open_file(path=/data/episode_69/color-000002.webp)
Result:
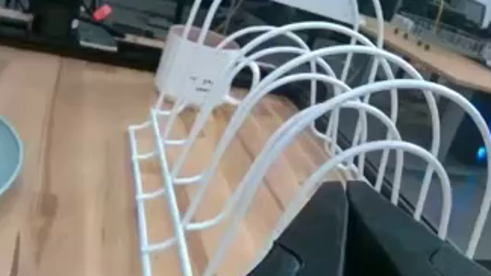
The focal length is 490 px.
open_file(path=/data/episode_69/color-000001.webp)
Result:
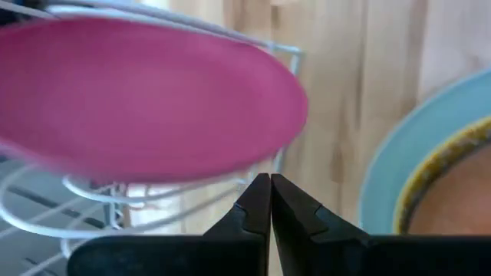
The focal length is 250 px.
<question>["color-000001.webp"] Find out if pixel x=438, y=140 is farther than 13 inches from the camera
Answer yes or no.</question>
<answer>No</answer>
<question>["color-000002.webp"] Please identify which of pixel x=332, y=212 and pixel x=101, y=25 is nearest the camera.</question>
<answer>Pixel x=332, y=212</answer>
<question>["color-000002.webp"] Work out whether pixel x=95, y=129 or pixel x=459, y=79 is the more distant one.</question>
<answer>Pixel x=459, y=79</answer>
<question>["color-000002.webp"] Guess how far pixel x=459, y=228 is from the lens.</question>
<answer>Approximately 96.0 inches</answer>
